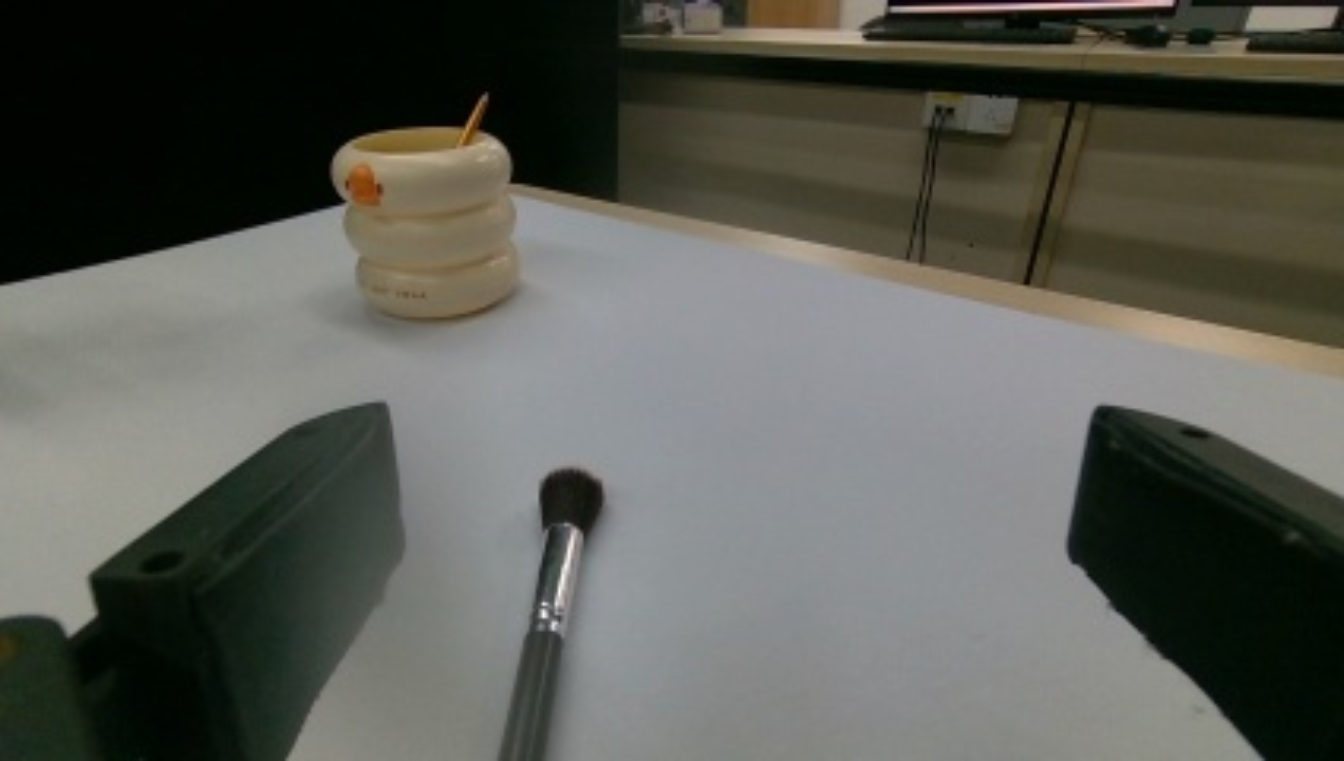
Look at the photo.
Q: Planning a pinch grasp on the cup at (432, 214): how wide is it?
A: around 9.6 cm
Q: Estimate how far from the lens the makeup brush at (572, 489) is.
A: around 25.5 cm
